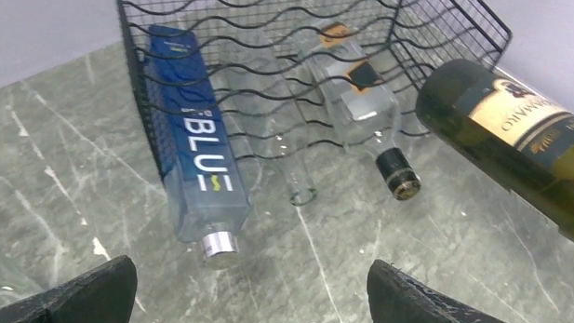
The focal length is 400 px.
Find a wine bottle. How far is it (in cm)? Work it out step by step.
Location: (543, 150)
Edge pixels: (520, 196), (567, 112)
Size in the image = sqrt((567 - 520)^2 + (196 - 112)^2) = 96 px
Real size ≈ 7.1 cm
Depth = focal length * real size / size in the image = 400 * 7.1 / 96 = 29.6 cm
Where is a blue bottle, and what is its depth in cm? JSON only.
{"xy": [200, 169], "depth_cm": 36.7}
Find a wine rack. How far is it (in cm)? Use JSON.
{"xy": [450, 20], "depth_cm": 66.2}
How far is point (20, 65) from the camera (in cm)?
51.5
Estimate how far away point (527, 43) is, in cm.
59.6
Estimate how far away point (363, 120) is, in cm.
43.4
